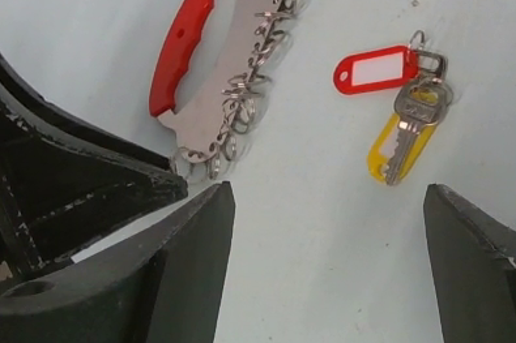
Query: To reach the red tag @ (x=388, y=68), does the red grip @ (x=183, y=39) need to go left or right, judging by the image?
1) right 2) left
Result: 1
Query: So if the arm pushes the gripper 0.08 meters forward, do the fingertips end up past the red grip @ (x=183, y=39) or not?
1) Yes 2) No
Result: 2
